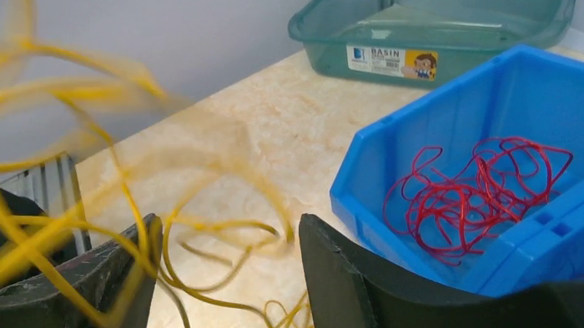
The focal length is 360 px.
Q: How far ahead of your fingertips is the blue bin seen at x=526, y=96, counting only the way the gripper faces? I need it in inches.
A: approximately 8.3 inches
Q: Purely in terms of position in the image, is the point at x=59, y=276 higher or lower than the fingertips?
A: lower
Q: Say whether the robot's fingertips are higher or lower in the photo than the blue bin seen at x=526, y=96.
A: lower
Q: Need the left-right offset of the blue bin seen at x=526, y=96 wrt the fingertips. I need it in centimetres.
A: 29.3 centimetres right
